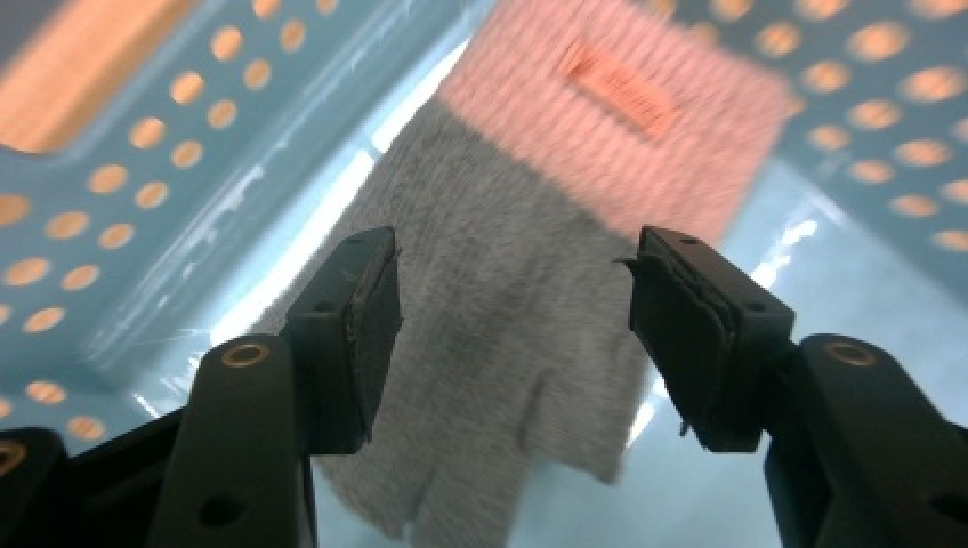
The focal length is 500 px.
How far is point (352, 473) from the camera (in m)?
0.154
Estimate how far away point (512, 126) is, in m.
0.158
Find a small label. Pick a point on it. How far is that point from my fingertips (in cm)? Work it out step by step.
Where the fingertips would meet: pixel (506, 252), depth ≈ 10.8 cm
Small label: pixel (606, 78), depth ≈ 15.4 cm
Ahead = object depth − fingertip depth = 15.4 − 10.8 = 4.6 cm
Right of the fingertips ≈ 3.3 cm
Down from the fingertips ≈ -5.6 cm
Straight-line distance = √(ahead² + right² + down²) = √(4.6² + 3.3² + (-5.6)²) = 8.0 cm
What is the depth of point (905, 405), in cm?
6.0
